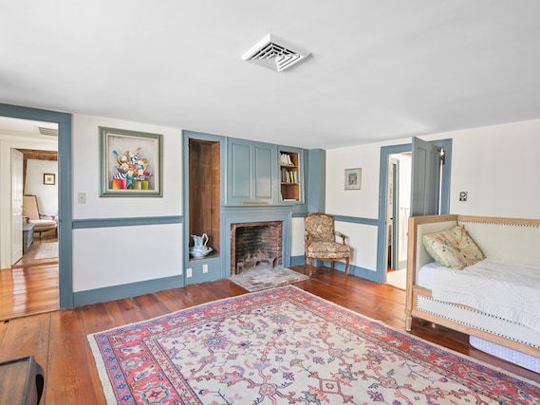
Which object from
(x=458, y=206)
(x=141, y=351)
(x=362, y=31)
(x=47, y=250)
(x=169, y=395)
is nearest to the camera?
(x=362, y=31)

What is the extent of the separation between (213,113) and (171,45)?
1.43 m

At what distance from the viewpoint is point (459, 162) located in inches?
142

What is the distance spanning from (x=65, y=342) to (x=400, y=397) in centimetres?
270

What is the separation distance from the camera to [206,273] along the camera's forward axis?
166 inches

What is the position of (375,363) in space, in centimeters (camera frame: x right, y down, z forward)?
(83, 127, 224)

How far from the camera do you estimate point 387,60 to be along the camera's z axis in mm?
1801

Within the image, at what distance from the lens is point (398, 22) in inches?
55.4

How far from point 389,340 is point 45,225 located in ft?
27.8

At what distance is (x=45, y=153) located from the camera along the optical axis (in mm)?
6447

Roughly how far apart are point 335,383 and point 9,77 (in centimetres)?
328

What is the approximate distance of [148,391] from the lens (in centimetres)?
188

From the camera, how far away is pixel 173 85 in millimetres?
2278

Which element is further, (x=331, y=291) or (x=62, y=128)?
(x=331, y=291)

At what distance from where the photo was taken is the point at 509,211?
10.6ft

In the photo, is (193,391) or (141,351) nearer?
(193,391)

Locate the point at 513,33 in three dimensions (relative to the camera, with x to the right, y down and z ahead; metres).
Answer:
(1.26, -0.87, 1.48)

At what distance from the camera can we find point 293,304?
337 centimetres

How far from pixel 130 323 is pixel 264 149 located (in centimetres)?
313

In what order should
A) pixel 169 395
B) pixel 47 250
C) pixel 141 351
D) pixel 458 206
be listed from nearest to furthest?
pixel 169 395
pixel 141 351
pixel 458 206
pixel 47 250

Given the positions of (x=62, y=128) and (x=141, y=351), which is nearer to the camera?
(x=141, y=351)

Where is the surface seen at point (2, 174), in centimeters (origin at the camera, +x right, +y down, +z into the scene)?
(-424, -44, 444)

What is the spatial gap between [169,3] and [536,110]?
3342 millimetres
